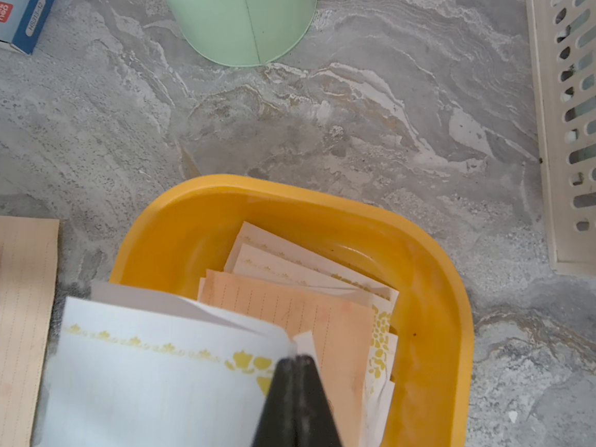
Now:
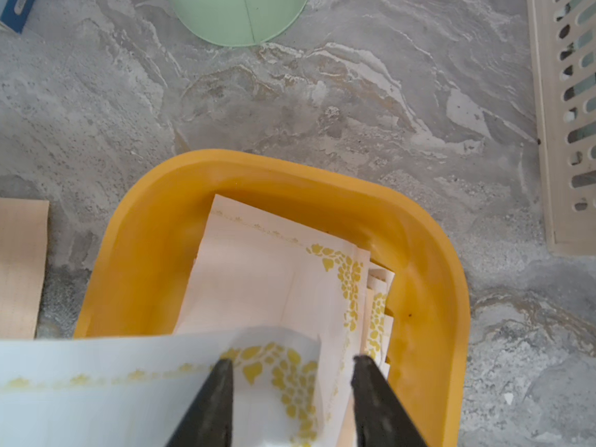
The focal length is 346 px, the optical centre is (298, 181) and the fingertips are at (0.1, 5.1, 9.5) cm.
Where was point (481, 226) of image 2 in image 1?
[484, 245]
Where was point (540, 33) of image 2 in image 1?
[541, 53]
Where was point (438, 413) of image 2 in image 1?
[443, 432]
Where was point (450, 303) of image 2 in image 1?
[453, 322]
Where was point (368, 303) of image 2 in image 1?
[373, 322]
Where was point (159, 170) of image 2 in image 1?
[170, 194]
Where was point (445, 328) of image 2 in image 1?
[449, 346]
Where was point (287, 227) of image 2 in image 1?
[293, 249]
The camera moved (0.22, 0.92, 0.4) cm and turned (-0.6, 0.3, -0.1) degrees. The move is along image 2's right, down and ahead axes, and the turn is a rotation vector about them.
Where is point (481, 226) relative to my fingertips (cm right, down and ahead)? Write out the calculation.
Match in image 1: (484, 245)
Lens distortion: small, but non-square pixels can throw off triangulation
Depth ≈ 21.6 cm
Right of the camera = (x - centre x) * depth / focal length = (481 - 298) * 21.6 / 346 = 11.4 cm
Down from the camera = (y - centre y) * depth / focal length = (226 - 181) * 21.6 / 346 = 2.8 cm
From the fingertips = (right, down, depth) - fingertips = (11.4, 2.8, 21.6) - (0.1, 5.1, 9.5) = (11.3, -2.3, 12.1) cm
Would the fingertips close on that exact spot? no
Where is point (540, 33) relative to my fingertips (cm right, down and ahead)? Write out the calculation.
Match in image 1: (541, 53)
Lens distortion: small, but non-square pixels can throw off triangulation
Depth ≈ 23.0 cm
Right of the camera ≈ 16.2 cm
Down from the camera ≈ -9.2 cm
From the fingertips = (right, down, depth) - fingertips = (16.2, -9.2, 23.0) - (0.1, 5.1, 9.5) = (16.1, -14.3, 13.5) cm
Would the fingertips close on that exact spot? no
